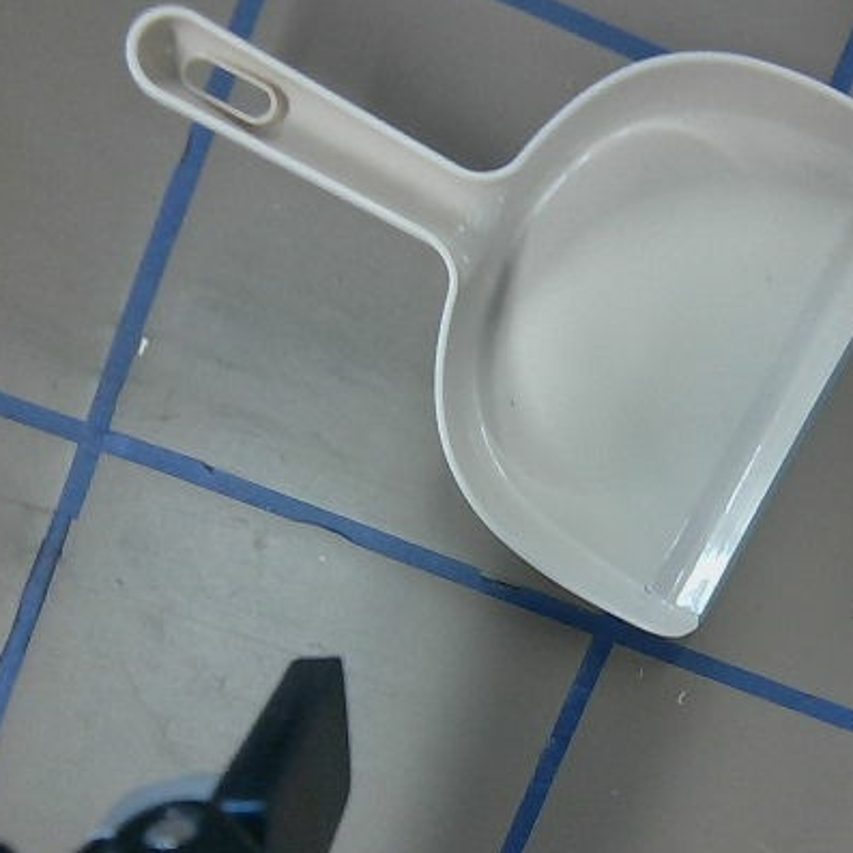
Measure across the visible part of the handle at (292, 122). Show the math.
Actual size ≈ 16.1 cm
Edges: (131, 26), (484, 236)
Apparent size = √((484 − 131)² + (236 − 26)²) = 411 px
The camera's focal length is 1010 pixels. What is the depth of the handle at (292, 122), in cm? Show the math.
Distance = focal length × actual size ÷ apparent size = 1010 × 16.1 ÷ 411 = 39.6 cm
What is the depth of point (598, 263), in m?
0.429
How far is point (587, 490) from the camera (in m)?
0.436
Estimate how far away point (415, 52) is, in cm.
41.5
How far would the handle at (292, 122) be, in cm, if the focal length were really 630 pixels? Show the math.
Distance = focal length × actual size ÷ apparent size = 630 × 16.1 ÷ 411 = 24.7 cm
